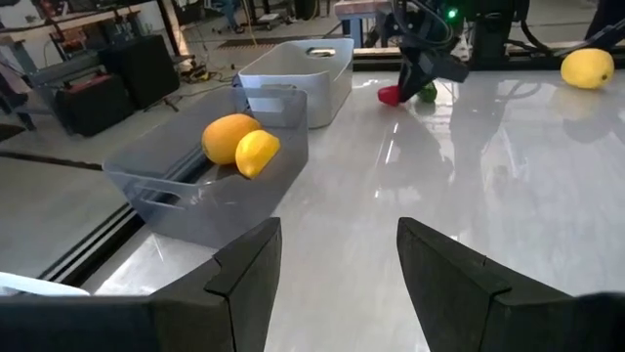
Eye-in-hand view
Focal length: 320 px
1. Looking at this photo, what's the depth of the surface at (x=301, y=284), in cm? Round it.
~25 cm
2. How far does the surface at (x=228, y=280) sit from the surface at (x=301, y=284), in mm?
~195 mm
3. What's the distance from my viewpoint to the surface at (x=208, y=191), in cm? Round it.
~24 cm
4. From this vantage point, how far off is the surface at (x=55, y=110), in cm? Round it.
~266 cm
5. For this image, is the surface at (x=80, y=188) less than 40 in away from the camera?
No
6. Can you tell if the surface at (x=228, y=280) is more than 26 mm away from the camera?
Yes
